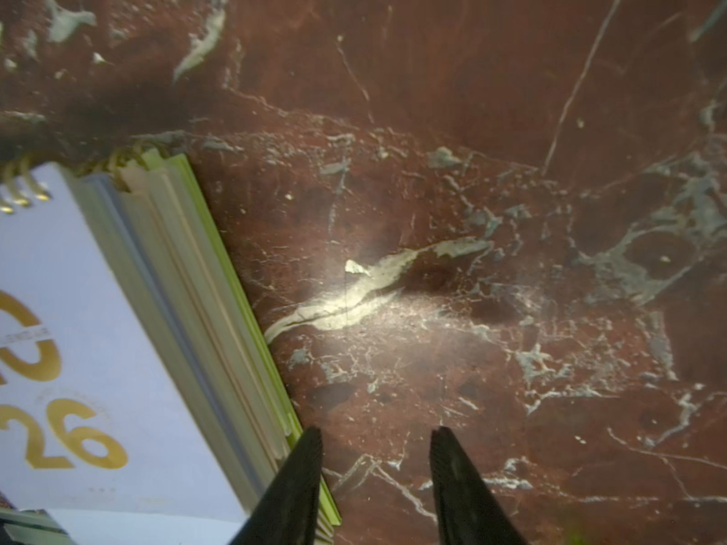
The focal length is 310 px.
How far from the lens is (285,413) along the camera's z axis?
0.163m

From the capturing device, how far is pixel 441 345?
0.449 feet

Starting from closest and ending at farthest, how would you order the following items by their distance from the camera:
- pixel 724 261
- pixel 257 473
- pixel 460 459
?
pixel 460 459
pixel 724 261
pixel 257 473

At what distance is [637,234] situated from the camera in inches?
4.07

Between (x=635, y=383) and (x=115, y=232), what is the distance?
0.196 m

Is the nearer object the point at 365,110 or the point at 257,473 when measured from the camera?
the point at 365,110

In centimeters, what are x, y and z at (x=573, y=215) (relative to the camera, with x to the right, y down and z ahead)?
(7.5, -1.9, 10.6)

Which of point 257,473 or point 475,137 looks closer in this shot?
point 475,137

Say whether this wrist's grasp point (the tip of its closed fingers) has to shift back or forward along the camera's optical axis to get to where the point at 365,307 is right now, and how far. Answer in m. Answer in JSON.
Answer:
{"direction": "forward", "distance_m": 0.043}

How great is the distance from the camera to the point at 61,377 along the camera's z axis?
0.386ft

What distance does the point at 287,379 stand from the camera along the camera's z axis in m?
0.166

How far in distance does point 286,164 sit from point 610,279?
0.432 feet

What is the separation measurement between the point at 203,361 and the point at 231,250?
4.9 centimetres

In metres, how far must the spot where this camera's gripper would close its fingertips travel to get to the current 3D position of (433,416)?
0.065

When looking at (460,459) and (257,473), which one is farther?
(257,473)

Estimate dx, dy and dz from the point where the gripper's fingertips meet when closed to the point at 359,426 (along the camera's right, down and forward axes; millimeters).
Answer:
(-6, 27, 70)

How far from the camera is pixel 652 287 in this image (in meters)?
0.108

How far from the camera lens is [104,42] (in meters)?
0.126

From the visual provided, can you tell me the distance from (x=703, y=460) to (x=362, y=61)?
8.06 inches

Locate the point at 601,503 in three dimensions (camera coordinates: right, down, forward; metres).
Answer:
(0.116, 0.104, 0.145)

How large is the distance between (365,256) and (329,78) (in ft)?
0.210

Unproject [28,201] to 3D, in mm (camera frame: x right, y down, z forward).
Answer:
(-95, -19, 90)

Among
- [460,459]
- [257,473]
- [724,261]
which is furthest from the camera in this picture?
[257,473]

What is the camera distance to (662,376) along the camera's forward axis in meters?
0.118

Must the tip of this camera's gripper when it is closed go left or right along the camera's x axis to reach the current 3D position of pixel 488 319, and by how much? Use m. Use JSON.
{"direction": "right", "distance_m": 0.048}

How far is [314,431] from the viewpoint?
92 millimetres

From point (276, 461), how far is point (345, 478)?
2.18 inches
